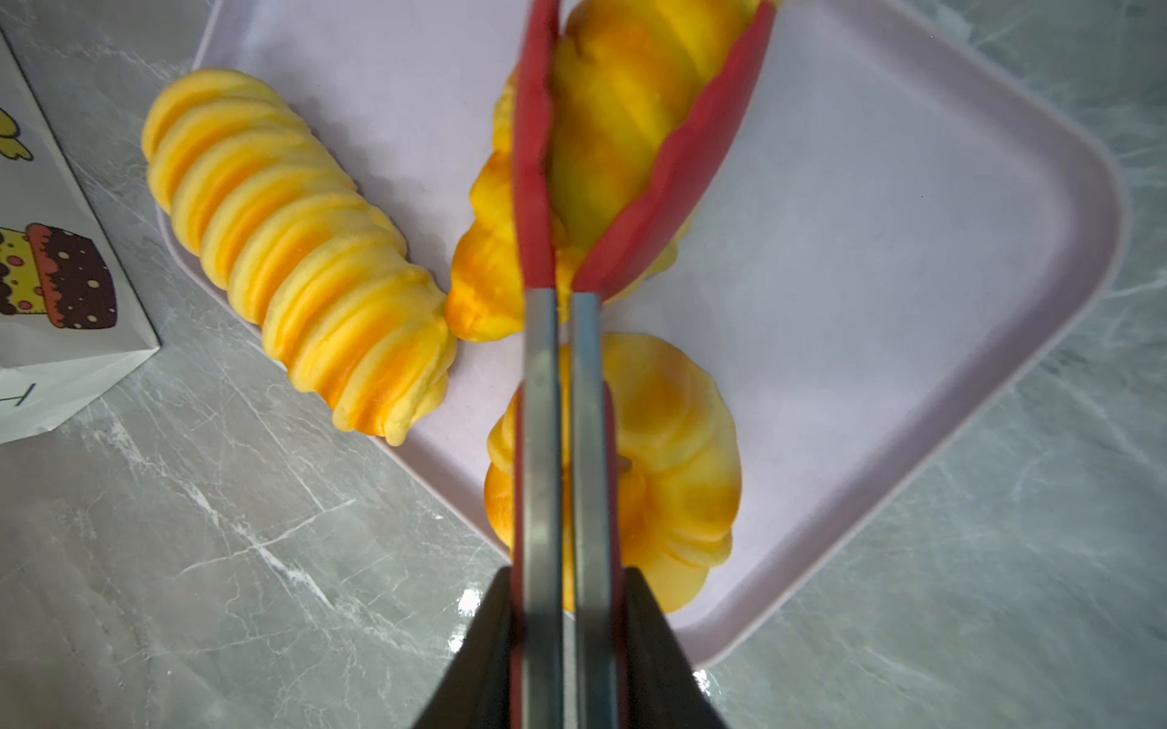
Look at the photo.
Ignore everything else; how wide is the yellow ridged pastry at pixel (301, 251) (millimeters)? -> 61mm
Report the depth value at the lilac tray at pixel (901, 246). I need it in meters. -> About 0.135m from the camera.
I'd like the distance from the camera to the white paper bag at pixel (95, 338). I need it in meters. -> I'd say 0.192m.
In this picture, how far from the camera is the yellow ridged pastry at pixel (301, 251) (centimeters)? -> Around 14.1cm.
